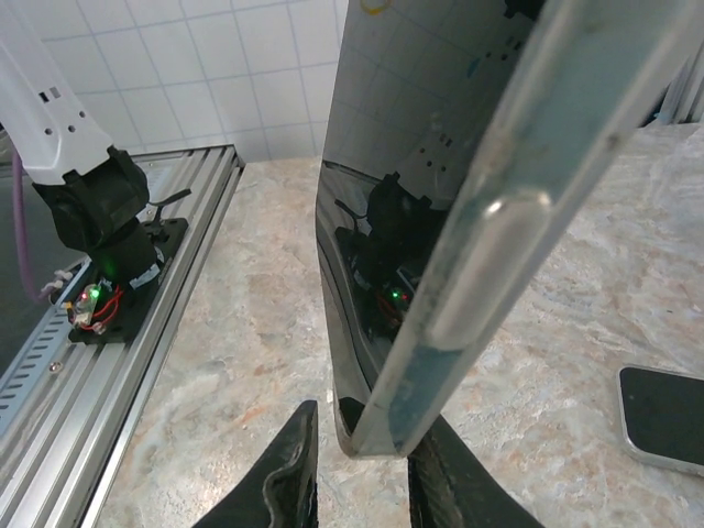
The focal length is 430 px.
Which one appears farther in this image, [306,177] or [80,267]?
[306,177]

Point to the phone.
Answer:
(385, 165)

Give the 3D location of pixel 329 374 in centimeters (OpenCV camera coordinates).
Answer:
(-2.3, 9.5, 37.3)

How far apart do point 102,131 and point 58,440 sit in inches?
10.85

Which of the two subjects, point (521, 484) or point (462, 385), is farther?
point (462, 385)

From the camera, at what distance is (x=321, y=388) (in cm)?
36.4

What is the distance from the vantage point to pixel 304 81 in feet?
2.17

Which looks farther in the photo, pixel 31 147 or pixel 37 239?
pixel 37 239

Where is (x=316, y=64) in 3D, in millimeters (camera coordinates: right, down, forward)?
(-60, -301, 643)

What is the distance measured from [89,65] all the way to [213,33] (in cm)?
20.3

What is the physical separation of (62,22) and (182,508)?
66.7 cm

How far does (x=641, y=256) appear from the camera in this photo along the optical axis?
438 millimetres

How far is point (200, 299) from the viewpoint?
1.518 feet

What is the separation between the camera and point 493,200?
0.146 feet

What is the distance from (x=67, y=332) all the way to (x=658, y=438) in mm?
533

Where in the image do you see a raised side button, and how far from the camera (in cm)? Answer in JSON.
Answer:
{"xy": [484, 264], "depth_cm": 4.8}

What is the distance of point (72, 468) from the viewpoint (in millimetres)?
339

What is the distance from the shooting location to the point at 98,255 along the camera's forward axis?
17.38 inches

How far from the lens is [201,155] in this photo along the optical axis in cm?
72.4
